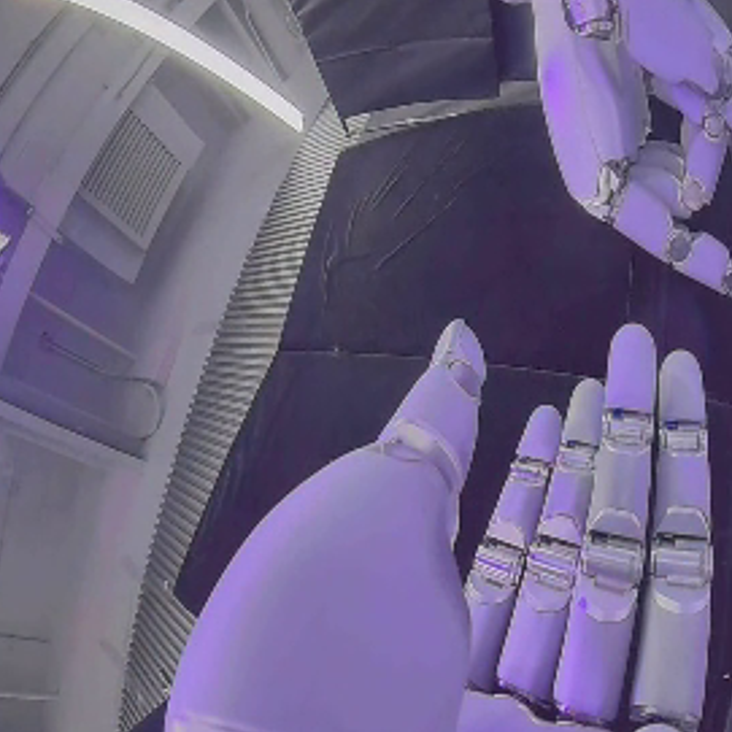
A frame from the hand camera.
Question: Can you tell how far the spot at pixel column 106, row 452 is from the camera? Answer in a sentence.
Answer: The camera is 1.62 meters from the spot at pixel column 106, row 452.

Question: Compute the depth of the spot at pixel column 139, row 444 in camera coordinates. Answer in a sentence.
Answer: I'd say 1.76 meters.

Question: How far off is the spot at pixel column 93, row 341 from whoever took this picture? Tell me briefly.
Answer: 1.79 meters, roughly.

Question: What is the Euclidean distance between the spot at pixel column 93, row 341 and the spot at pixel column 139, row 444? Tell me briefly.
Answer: Roughly 0.54 meters.

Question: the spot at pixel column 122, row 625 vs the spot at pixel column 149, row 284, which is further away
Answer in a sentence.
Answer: The spot at pixel column 149, row 284 lies farther out.

